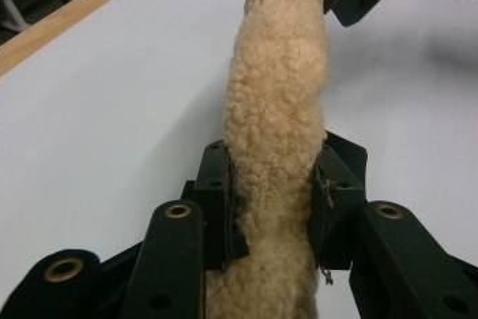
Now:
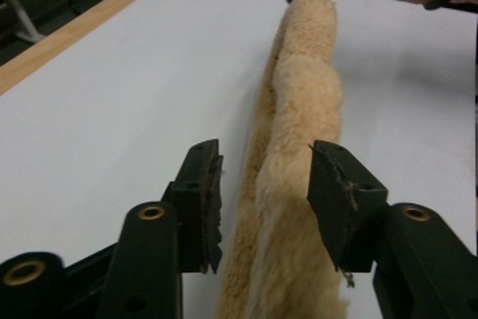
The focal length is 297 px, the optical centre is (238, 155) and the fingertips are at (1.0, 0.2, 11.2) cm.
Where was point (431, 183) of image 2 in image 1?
[468, 177]
